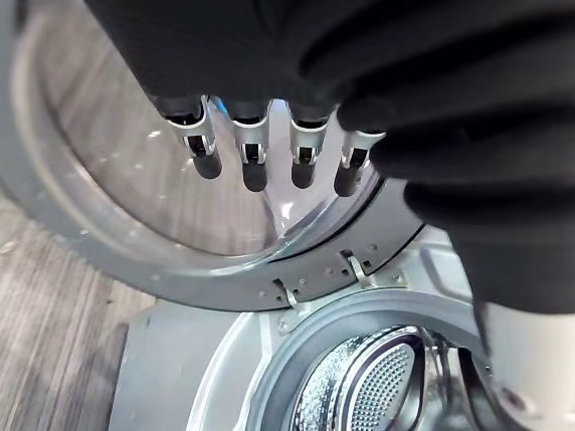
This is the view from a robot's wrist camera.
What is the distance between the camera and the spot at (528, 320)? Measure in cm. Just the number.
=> 9.2
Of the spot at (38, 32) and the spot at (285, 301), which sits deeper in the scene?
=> spot at (285, 301)
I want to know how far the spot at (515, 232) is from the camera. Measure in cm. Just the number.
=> 6.5
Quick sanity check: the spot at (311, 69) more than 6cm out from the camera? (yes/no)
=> yes
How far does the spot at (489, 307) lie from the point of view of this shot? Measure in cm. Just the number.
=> 9.2
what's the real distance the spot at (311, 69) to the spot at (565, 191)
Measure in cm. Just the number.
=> 6.1
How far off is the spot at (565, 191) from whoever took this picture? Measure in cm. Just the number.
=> 5.6
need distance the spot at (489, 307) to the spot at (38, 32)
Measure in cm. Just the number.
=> 26.2
